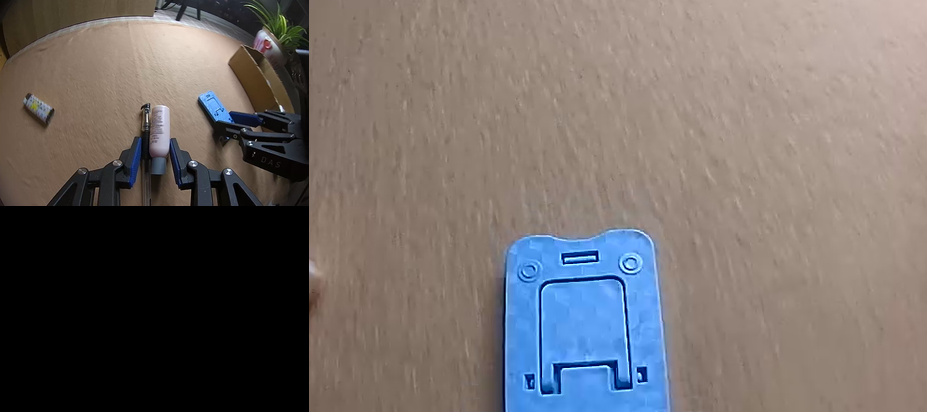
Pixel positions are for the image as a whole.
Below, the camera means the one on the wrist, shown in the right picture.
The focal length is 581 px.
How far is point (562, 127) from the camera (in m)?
0.162
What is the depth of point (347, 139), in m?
0.176
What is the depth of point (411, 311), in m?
0.150
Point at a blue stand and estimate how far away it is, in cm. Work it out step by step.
Location: (585, 365)
Edge pixels: (503, 401), (669, 394)
Size in pixels = √((669 - 503)² + (401 - 394)²) = 166 px
Physical size ≈ 3.6 cm
Depth = focal length × physical size / size in pixels = 581 × 3.6 / 166 = 12.6 cm
